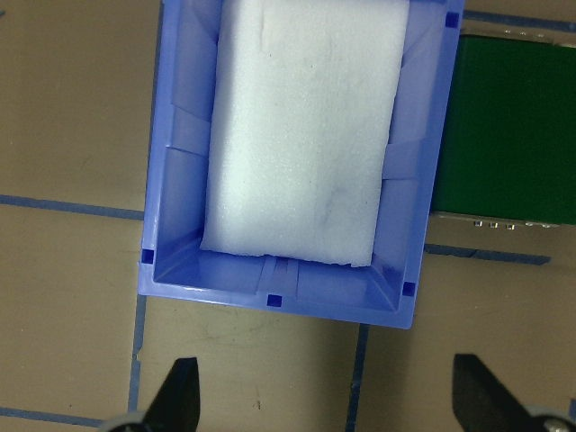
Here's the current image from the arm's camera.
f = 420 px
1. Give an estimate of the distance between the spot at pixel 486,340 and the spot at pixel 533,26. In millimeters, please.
About 326 mm, straight-line.
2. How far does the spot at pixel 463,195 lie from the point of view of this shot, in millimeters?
Somewhere near 358 mm.
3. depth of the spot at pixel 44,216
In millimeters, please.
About 439 mm.
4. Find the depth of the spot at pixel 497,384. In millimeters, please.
The camera is 123 mm from the spot at pixel 497,384.
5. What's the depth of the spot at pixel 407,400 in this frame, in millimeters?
Roughly 454 mm from the viewpoint.
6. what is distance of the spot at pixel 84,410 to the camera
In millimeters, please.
Around 459 mm.
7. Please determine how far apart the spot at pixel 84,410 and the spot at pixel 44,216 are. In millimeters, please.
About 218 mm, straight-line.
